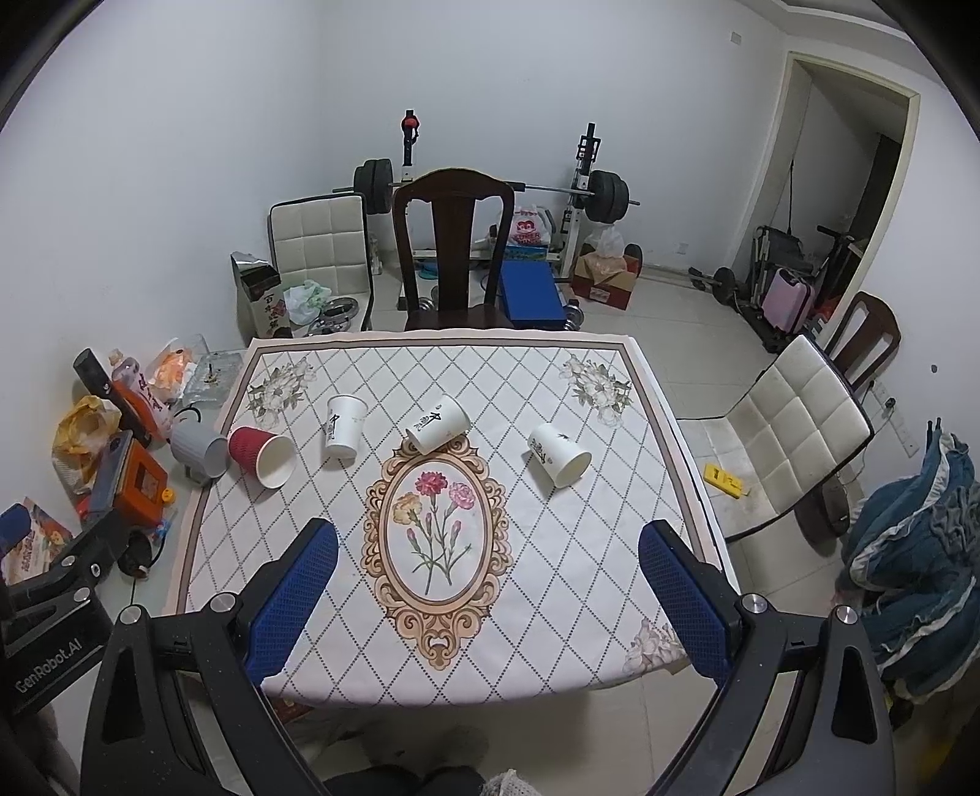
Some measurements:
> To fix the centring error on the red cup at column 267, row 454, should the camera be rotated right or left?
left
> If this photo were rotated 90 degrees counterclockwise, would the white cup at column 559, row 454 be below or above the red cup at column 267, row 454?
above
